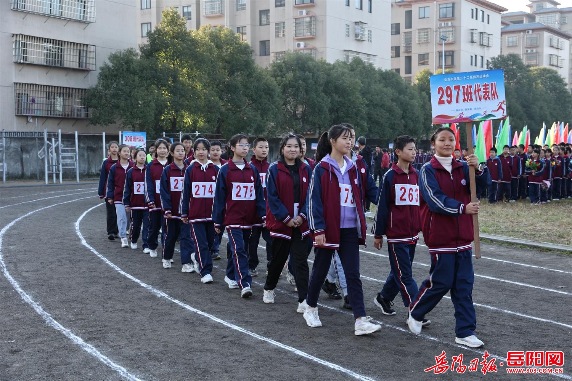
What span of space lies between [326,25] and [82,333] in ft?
173

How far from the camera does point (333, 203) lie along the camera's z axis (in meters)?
6.41

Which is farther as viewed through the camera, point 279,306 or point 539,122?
point 539,122

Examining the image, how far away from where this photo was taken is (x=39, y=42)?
38.3 metres

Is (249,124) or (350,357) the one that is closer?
(350,357)

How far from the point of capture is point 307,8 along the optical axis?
188 ft

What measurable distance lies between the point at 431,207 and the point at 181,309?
324 cm

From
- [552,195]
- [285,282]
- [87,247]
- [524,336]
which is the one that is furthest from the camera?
[552,195]

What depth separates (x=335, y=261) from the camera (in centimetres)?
807

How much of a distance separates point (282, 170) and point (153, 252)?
15.0ft

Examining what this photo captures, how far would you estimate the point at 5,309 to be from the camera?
7566 mm

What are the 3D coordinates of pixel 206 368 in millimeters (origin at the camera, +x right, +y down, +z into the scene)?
(-679, 1533, 5457)

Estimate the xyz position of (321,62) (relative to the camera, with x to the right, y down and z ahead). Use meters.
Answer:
(2.68, -9.73, 48.38)

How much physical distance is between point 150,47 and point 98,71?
3996 mm

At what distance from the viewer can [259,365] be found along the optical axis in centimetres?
553

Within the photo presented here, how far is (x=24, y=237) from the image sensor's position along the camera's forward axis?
13.6 metres

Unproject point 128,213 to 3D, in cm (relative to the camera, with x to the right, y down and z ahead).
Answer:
(-329, 47, 1326)

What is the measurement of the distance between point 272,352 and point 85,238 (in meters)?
8.79

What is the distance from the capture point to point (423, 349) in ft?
19.6

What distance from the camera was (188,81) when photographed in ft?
130

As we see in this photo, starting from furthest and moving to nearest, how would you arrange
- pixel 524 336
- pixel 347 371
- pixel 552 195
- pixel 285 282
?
pixel 552 195
pixel 285 282
pixel 524 336
pixel 347 371

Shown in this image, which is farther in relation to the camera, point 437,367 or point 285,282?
point 285,282

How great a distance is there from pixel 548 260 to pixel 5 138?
99.7 feet
